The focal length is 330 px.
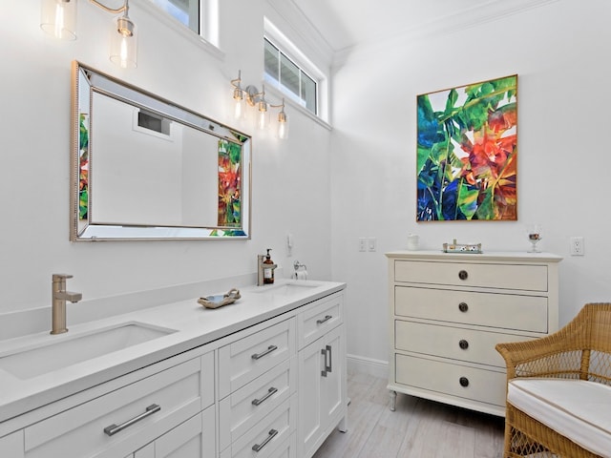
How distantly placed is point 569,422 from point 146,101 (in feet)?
7.07

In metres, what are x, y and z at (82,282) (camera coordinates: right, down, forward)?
(-0.79, 0.19, 1.18)

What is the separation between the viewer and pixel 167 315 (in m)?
1.28

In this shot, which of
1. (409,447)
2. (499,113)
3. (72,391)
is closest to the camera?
(72,391)

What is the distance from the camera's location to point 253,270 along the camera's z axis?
79.8 inches

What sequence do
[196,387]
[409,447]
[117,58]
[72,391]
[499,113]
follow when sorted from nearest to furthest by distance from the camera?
[72,391]
[196,387]
[117,58]
[409,447]
[499,113]

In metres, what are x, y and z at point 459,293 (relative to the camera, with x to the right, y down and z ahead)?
(0.97, 0.41, 2.08)

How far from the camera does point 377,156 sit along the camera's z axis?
2842 mm

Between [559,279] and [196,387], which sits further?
[559,279]

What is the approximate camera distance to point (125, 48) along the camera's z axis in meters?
1.22

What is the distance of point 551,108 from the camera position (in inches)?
88.0

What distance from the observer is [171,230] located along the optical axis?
152 cm

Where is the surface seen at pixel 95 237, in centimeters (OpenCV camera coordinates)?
(-77, 3, 121)

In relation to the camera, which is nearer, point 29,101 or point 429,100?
point 29,101

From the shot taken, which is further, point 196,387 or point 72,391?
point 196,387

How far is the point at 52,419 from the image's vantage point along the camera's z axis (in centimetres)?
67

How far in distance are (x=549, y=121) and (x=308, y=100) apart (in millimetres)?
1808

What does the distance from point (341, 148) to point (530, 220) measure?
5.21ft

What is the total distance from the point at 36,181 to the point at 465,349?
90.4 inches

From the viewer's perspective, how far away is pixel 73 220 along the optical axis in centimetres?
115

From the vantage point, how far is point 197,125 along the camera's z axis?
65.0 inches

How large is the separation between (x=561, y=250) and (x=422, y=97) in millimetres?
1490

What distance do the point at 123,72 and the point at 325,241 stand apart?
1.99 metres
